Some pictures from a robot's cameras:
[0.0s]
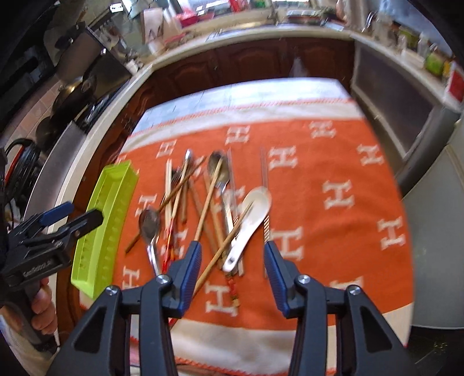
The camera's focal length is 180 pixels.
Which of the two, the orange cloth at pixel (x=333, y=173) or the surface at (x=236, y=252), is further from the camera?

the orange cloth at pixel (x=333, y=173)

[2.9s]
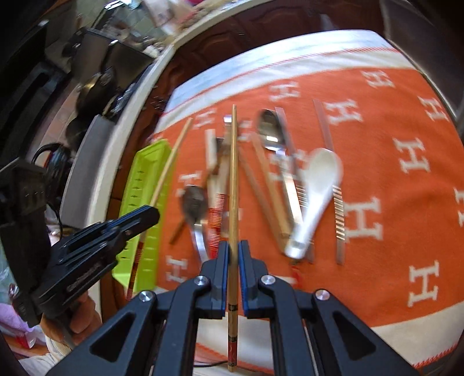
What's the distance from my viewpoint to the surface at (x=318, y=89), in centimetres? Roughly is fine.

approximately 21 centimeters

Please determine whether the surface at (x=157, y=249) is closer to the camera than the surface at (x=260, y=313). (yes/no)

no

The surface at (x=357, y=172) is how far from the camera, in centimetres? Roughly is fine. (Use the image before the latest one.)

approximately 24 centimeters

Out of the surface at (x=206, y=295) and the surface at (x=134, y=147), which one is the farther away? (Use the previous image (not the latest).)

the surface at (x=134, y=147)

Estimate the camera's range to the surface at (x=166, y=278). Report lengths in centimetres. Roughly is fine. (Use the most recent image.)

approximately 27 centimeters

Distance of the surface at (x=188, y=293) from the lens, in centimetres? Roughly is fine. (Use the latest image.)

approximately 7 centimeters

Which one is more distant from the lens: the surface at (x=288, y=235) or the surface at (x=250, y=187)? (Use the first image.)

the surface at (x=250, y=187)

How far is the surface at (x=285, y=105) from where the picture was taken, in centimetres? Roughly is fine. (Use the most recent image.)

approximately 24 centimeters

